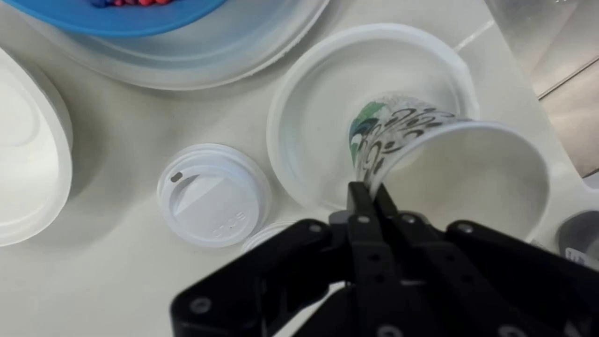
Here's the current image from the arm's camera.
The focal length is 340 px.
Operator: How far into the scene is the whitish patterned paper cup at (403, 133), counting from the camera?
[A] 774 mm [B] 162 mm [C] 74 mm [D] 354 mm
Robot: B
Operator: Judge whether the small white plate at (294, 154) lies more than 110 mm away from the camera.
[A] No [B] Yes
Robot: B
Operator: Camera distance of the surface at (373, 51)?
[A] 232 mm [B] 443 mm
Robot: A
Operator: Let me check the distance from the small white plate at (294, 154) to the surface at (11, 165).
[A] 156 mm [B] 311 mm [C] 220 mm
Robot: C
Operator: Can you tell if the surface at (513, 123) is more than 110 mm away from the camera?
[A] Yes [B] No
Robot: A
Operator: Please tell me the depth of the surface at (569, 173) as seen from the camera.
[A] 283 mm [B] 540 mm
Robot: A
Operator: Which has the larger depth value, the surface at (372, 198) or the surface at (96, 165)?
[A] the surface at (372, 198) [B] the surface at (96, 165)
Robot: B
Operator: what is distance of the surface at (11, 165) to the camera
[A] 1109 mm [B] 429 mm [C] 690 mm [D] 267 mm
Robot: D
